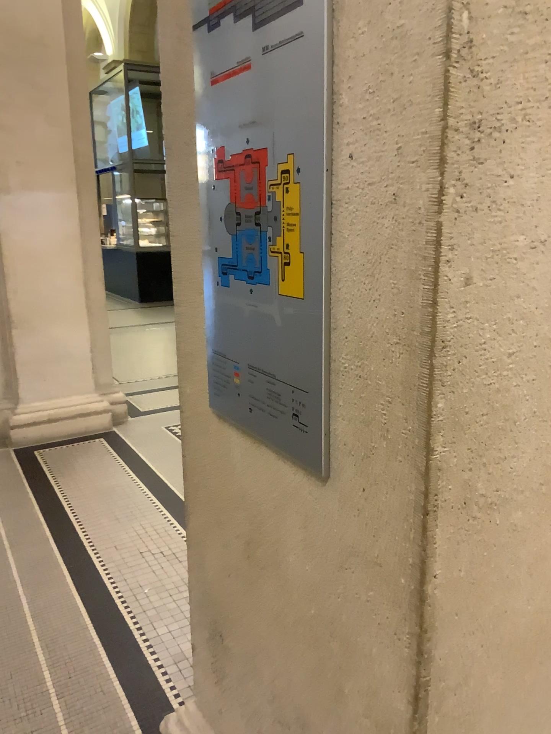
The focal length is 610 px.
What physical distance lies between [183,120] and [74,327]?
3.47 meters

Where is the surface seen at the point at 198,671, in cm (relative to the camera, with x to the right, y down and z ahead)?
(-20, 83, 163)

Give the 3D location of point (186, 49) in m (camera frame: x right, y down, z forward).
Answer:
(-0.17, -0.61, 1.19)

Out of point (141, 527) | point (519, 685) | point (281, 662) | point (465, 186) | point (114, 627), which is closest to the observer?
point (465, 186)

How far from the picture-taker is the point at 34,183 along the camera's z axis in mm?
4125

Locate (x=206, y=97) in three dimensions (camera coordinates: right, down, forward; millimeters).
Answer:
(-123, -477, 1114)

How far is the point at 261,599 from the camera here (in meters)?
1.23

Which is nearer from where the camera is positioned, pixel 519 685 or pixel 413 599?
pixel 413 599

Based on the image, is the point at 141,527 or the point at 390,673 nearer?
the point at 390,673

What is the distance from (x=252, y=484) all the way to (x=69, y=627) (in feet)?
5.38

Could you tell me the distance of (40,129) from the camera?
409cm

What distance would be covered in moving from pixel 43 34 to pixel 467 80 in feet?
13.7

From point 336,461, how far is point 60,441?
12.7ft

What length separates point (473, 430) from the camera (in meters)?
0.79

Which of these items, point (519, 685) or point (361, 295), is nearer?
point (361, 295)

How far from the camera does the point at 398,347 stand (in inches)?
30.0

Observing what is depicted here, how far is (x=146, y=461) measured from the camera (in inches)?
158

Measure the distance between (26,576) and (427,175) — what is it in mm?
2684

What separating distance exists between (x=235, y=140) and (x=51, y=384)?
12.4ft

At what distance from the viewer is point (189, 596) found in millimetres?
1631

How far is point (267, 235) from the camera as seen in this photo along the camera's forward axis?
99cm

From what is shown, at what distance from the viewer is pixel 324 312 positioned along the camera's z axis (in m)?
0.89

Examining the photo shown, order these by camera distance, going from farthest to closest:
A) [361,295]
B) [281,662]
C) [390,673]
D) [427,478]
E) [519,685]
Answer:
[281,662]
[519,685]
[390,673]
[361,295]
[427,478]
